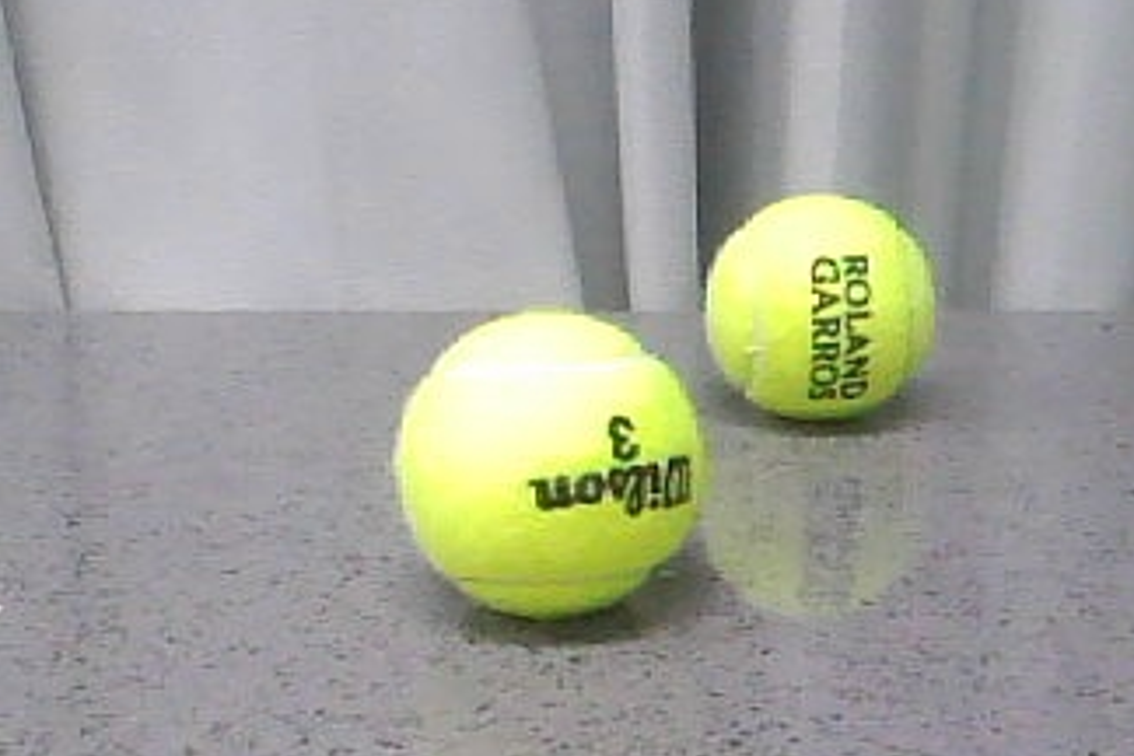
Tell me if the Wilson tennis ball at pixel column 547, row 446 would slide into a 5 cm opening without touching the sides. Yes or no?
no
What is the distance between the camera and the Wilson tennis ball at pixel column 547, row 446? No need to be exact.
roughly 14 in
